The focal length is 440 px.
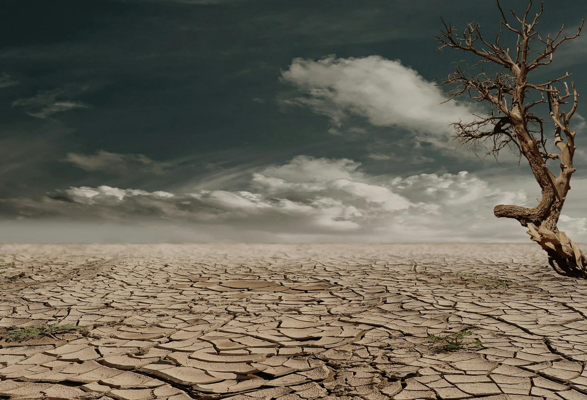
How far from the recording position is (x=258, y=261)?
7855 mm

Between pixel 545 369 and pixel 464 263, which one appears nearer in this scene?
pixel 545 369

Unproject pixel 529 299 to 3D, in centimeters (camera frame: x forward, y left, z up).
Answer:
(452, -246, -103)

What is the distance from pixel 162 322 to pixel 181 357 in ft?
3.12

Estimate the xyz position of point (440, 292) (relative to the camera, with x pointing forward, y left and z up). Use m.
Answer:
(4.82, -1.63, -1.02)

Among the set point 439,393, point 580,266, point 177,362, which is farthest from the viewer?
point 580,266

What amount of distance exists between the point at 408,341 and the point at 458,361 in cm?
45

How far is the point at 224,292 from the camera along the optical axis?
4973 mm

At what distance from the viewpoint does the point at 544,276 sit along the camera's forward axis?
605 cm

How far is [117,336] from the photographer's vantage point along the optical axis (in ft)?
11.0

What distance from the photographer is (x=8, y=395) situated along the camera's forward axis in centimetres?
237

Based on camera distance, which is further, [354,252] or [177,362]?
[354,252]

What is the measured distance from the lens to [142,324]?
3.67 metres

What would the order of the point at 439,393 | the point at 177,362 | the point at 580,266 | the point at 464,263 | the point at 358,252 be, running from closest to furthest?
1. the point at 439,393
2. the point at 177,362
3. the point at 580,266
4. the point at 464,263
5. the point at 358,252

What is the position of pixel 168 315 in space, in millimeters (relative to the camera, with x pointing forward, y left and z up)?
(3961, 1137, -1052)

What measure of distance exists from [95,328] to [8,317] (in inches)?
42.1

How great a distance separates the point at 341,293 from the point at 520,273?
3.14m

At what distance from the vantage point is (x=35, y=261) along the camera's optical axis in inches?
306

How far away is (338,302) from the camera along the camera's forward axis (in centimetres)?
436

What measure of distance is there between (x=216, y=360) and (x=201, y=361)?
10cm

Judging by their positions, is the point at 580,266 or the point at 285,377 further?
the point at 580,266

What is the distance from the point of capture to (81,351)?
3.02 meters

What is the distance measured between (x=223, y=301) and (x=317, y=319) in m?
1.20
